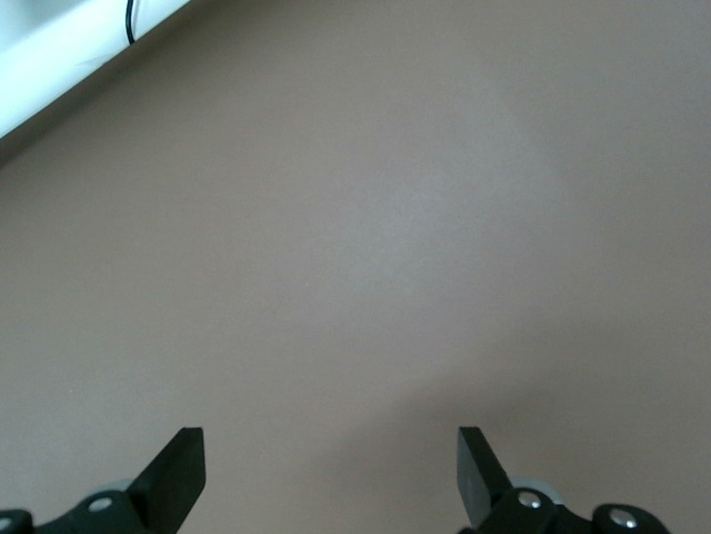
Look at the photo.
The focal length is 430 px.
> does point [662, 151] sit closer to the lens than point [171, 451] does
True or false?
False
> Can you tell if point [312, 462] is more than 100cm away from the camera? True or false?
False
> Given point [13, 236] and point [546, 310], return the one farther from the camera.
Point [13, 236]
> Estimate the real-world distance between point [662, 151] and point [390, 87].
Roughly 26.8cm
> From this vantage point, how far off is point [390, 87]?
Roughly 44.5cm
